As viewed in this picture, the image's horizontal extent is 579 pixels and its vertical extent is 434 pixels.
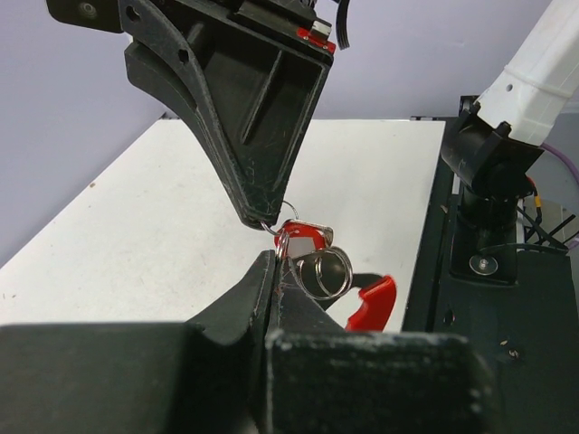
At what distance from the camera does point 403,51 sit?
63.5 centimetres

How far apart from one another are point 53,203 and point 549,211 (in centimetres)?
86.2

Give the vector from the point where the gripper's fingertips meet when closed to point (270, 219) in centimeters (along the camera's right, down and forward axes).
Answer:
(-0.2, -1.8, 0.5)

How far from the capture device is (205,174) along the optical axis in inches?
27.56

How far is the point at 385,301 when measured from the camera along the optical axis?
179 mm

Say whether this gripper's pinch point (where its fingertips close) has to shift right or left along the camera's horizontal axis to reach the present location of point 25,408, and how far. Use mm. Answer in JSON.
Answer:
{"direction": "left", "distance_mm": 17}

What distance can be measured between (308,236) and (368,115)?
655mm

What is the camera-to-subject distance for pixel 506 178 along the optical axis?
369 millimetres

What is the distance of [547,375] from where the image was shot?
0.329m

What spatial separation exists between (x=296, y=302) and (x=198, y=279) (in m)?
0.449

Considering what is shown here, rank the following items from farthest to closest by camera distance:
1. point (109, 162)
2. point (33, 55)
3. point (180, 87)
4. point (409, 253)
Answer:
point (109, 162)
point (33, 55)
point (409, 253)
point (180, 87)

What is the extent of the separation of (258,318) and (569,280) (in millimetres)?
439

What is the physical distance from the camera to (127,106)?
0.858 m

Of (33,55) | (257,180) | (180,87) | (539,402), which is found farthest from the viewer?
(33,55)

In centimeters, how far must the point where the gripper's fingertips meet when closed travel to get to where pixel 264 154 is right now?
4.7

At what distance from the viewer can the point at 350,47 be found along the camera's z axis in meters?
0.662

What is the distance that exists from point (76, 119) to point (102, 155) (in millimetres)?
95

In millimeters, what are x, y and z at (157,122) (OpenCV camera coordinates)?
(-338, -256, 922)

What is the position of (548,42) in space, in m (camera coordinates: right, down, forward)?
(0.232, -0.159, 0.313)

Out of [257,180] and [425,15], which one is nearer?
[257,180]

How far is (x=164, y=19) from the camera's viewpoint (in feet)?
0.516

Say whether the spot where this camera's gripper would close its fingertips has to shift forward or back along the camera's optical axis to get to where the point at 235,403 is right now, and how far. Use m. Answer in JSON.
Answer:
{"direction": "back", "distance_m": 0.090}

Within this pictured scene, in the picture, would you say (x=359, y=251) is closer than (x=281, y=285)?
No

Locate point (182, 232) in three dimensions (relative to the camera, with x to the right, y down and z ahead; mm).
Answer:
(-176, 20, 596)

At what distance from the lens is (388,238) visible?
1.599 feet

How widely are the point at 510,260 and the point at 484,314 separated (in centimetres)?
7.6

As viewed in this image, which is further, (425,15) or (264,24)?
(425,15)
